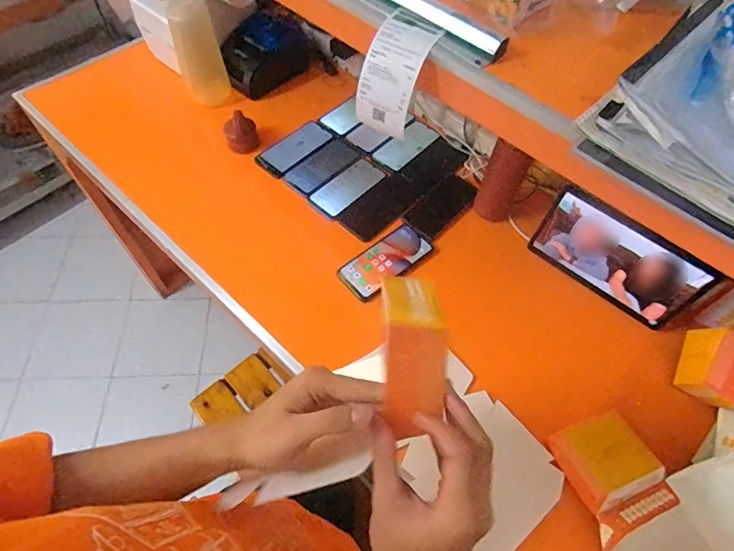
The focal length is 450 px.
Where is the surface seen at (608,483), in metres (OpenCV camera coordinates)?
(0.311, 0.269, 0.583)

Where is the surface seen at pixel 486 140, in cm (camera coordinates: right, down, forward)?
(23.9, -27.1, 90.5)

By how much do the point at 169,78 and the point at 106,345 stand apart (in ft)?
3.124

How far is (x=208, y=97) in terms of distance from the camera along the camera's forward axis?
40.01 inches

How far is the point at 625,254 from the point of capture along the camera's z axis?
0.705 m

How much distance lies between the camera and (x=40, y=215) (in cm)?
164.8

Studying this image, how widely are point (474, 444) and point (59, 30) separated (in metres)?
2.217

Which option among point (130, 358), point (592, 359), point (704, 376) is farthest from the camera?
point (130, 358)

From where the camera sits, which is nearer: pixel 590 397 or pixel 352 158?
pixel 590 397

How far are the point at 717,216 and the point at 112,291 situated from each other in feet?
5.628

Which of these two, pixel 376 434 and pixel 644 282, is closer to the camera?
pixel 376 434

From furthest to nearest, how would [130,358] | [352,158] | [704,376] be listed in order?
[130,358] → [352,158] → [704,376]

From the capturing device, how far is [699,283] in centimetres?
63.9

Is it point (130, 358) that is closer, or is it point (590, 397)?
point (590, 397)

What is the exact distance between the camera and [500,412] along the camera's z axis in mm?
662

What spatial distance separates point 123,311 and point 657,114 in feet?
5.373

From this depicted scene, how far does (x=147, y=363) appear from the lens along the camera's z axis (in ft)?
4.914

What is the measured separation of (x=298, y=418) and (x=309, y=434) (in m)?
0.014

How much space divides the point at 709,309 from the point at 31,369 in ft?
6.043

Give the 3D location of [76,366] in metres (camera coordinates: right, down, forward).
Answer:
(-0.960, 0.301, 1.488)

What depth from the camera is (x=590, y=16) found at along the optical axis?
0.563m

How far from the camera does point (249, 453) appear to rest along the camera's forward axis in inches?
13.11

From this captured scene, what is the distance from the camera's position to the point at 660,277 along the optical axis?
2.241 ft
